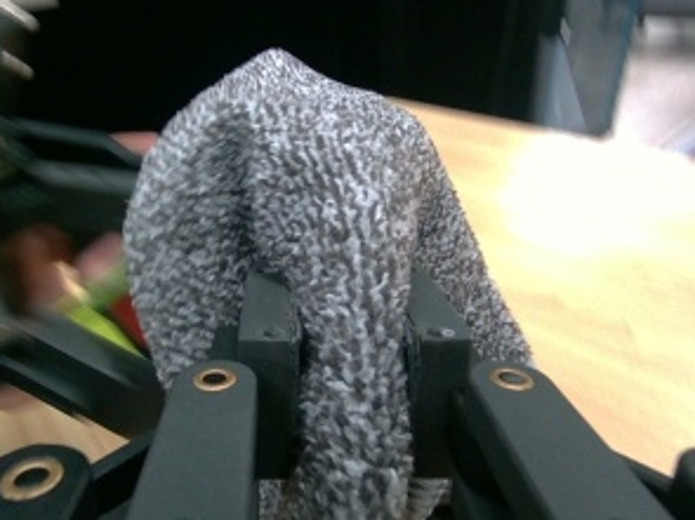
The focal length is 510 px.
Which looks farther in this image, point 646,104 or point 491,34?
point 646,104

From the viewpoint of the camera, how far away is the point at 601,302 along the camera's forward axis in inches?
12.82

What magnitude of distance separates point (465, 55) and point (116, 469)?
1.444m

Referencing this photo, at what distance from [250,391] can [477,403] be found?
1.19 inches

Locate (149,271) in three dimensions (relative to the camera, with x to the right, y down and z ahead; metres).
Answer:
(-0.036, 0.002, 0.089)

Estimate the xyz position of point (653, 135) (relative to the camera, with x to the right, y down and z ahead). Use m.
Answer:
(1.116, -0.458, 2.016)

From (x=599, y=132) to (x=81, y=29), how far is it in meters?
1.738

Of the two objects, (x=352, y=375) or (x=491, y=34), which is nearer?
(x=352, y=375)

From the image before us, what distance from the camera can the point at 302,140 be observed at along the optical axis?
85mm

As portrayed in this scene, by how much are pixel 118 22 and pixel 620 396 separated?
1.003m

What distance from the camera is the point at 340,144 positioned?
86 mm

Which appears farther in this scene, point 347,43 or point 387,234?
point 347,43

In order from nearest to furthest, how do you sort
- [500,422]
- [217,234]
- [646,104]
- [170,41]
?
[500,422] < [217,234] < [170,41] < [646,104]

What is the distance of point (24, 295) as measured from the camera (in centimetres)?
18.9

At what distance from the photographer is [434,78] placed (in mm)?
1409

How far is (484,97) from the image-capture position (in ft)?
4.591

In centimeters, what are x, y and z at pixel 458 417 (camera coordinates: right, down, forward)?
(1.6, 2.3, 7.5)

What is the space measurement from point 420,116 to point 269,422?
1.920 ft

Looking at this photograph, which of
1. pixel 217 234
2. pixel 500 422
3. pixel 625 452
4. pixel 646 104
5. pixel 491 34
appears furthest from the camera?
pixel 646 104

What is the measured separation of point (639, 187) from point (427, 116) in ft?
0.819

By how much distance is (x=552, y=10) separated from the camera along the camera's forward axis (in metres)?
1.318

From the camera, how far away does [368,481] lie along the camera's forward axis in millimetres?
72

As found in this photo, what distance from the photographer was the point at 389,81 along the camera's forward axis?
144.2cm
